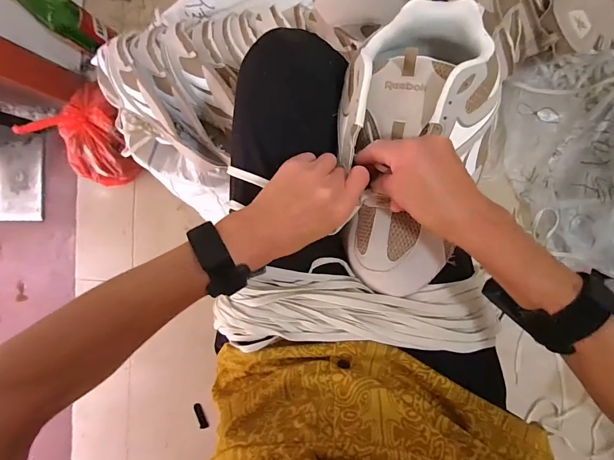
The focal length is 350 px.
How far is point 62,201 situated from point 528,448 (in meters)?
0.988

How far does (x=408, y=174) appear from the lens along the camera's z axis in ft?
0.863

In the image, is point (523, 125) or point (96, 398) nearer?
point (523, 125)

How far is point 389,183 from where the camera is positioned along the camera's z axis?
0.915 feet

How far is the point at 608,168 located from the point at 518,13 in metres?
0.320

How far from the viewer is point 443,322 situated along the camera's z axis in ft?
1.059

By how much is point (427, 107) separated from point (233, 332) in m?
0.289

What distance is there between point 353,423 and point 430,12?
14.46 inches

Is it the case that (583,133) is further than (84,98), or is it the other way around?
(84,98)

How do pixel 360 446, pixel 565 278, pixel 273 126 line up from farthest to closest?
pixel 273 126, pixel 360 446, pixel 565 278

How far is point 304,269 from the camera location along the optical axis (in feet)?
1.156

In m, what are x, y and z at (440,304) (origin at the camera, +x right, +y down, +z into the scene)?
(0.129, 0.071, 0.326)

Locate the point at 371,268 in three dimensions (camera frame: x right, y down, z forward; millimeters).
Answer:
(63, 36, 326)

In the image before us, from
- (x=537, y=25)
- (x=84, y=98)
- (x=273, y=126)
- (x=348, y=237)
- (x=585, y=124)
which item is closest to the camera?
(x=273, y=126)

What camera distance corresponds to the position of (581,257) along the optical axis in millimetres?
576

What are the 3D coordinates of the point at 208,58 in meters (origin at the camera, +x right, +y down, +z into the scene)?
(-0.141, -0.253, 0.515)

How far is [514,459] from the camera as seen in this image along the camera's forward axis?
11.73 inches

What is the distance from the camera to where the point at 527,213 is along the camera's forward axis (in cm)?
61.8

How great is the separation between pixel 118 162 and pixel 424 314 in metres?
0.686

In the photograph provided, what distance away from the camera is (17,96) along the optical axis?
0.807 meters

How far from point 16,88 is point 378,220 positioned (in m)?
0.892

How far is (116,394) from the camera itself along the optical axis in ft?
2.553

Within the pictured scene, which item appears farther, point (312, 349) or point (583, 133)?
point (583, 133)
